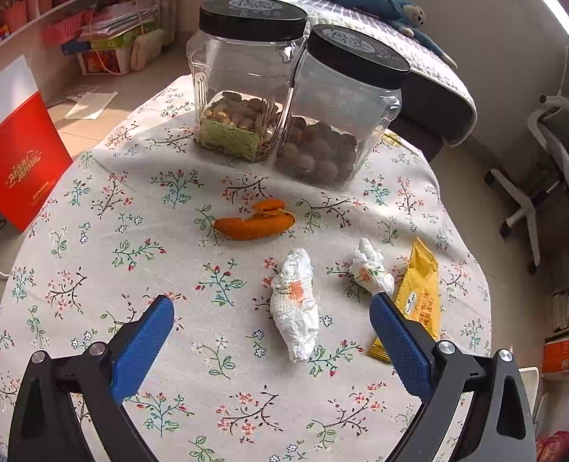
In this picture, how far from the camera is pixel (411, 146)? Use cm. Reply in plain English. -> The camera sees pixel (411, 146) at a depth of 34.2 centimetres.
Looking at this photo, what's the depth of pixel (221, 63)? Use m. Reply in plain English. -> Pixel (221, 63) is at a depth of 0.160 metres.
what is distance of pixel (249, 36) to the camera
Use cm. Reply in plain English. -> The estimated depth of pixel (249, 36) from the camera is 13.6 centimetres.
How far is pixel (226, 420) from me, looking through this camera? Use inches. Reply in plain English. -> The z-distance from the camera to pixel (226, 420) is 5.9 inches.
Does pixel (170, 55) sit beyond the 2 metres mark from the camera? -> No
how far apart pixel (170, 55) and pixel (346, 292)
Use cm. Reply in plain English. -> The distance of pixel (170, 55) from pixel (346, 292) is about 122.0 centimetres.
